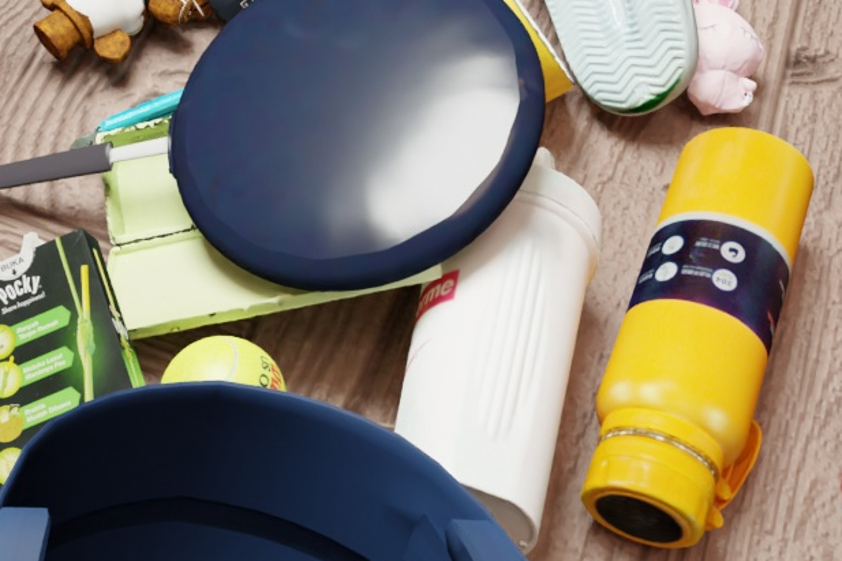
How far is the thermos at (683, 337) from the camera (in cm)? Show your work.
Edge pixels: (738, 126), (651, 546)
Real size across the view ≈ 22.9 cm
Apparent size = √((738 − 651)² + (546 − 126)²) = 429 px
Focal length ≈ 1250 px
Distance = focal length × real size / apparent size = 1250 × 22.9 / 429 = 66.7 cm
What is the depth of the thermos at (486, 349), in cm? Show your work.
Edge pixels: (542, 146), (468, 490)
Real size across the view ≈ 17.7 cm
Apparent size = √((542 − 468)² + (490 − 146)²) = 352 px
Distance = focal length × real size / apparent size = 1250 × 17.7 / 352 = 62.9 cm
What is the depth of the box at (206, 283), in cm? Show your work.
Edge pixels: (125, 327), (441, 266)
Real size across the view ≈ 17.3 cm
Apparent size = √((441 − 125)² + (327 − 266)²) = 322 px
Distance = focal length × real size / apparent size = 1250 × 17.3 / 322 = 67.2 cm
